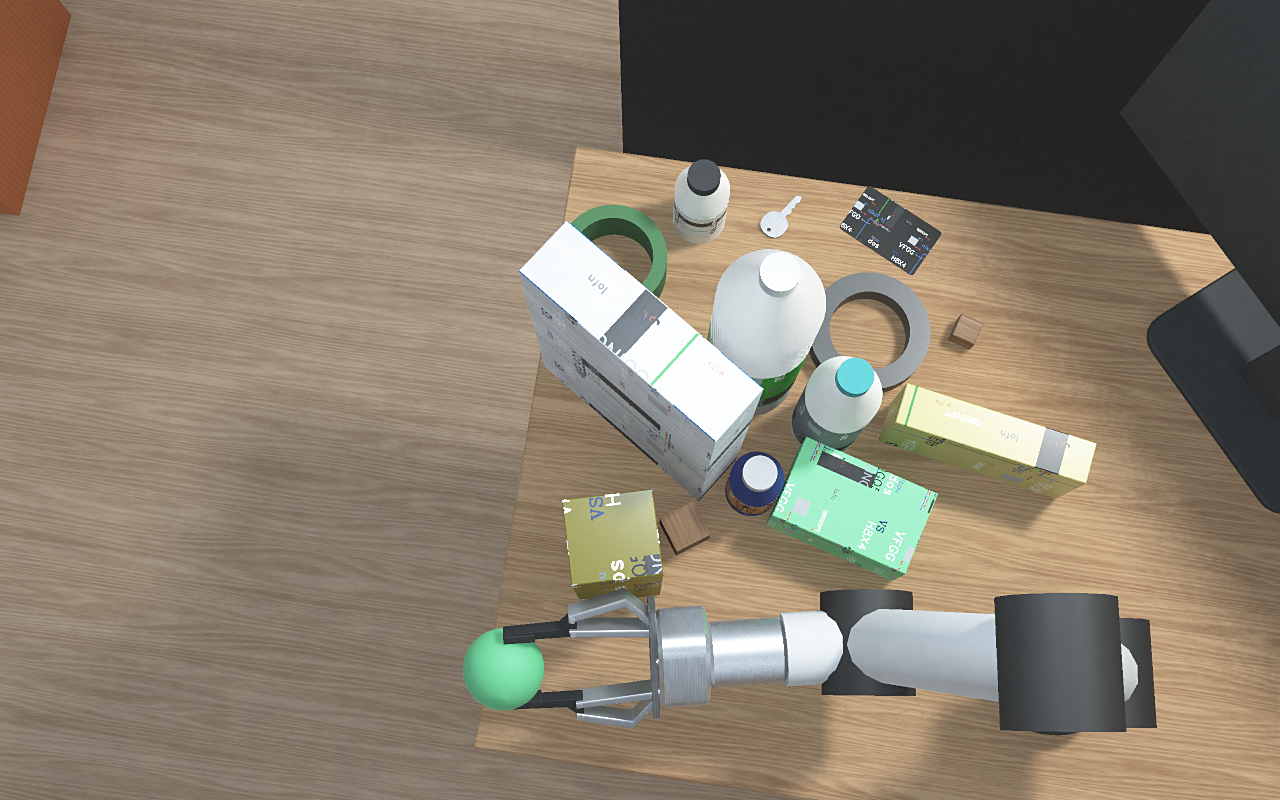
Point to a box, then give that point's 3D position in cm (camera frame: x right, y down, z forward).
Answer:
(852, 509), at (18.8, 9.7, 123.0)

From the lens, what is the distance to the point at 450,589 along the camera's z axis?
2172mm

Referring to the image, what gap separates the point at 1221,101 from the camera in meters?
1.156

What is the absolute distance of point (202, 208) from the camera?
230.8 centimetres

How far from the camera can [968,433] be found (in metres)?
1.221

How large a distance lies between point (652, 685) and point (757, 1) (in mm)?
910

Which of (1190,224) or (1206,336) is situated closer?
(1206,336)

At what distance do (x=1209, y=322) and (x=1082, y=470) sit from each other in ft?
0.773

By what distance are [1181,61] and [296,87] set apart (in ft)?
5.220

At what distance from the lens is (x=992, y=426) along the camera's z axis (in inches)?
48.12

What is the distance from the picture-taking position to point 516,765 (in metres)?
2.115

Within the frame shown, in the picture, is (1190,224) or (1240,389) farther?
(1190,224)

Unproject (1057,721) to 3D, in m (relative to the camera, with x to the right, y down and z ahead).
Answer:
(0.254, 0.195, 0.844)

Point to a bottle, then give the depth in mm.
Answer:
[768, 319], 1058 mm

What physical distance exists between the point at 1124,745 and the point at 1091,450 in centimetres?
27.2

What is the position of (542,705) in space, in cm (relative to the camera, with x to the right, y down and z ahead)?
(-8.2, 25.5, 116.1)

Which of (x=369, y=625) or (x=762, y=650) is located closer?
(x=762, y=650)

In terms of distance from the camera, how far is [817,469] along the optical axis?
1.237 meters

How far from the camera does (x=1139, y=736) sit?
1253mm
